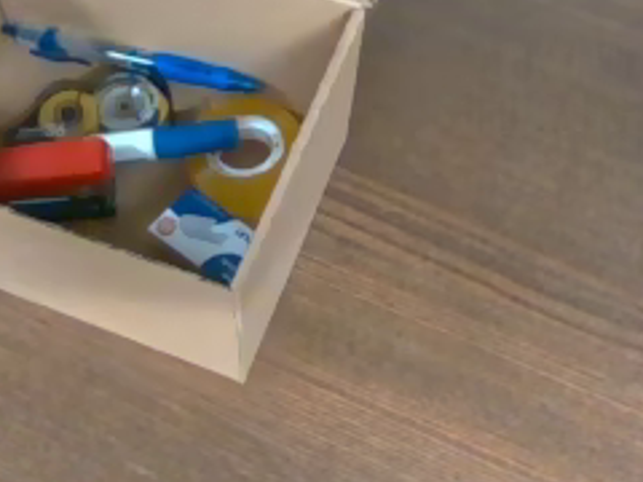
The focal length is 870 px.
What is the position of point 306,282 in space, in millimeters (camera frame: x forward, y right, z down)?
(400, -7, 18)

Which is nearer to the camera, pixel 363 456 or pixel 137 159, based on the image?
pixel 363 456

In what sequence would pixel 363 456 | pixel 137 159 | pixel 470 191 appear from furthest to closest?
pixel 470 191
pixel 137 159
pixel 363 456

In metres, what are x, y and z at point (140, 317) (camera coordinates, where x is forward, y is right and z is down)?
(0.349, -0.073, 0.030)

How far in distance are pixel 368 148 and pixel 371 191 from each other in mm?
24

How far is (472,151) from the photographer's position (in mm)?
435

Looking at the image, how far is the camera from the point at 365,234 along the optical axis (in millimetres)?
413

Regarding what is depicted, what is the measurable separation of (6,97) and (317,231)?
0.174 m

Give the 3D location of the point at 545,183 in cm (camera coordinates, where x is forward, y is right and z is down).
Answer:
(43.0, 10.9, -2.9)

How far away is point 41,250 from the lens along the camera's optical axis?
31.9 cm

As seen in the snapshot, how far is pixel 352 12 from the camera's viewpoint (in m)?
0.347

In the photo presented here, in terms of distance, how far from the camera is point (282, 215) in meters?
0.322

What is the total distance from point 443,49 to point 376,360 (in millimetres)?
177

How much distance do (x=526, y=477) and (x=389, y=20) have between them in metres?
0.244

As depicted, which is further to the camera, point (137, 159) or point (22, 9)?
point (22, 9)

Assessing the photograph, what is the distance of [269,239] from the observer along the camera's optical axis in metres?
0.307

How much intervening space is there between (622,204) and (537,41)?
0.103m

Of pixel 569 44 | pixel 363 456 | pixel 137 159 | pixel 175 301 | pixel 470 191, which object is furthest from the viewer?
pixel 569 44

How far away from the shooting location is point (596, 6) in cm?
48.1

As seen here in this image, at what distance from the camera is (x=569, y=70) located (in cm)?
46.1

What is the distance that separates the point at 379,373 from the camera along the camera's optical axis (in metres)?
0.384

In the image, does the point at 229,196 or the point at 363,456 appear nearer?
the point at 363,456

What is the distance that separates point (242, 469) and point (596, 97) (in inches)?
10.22
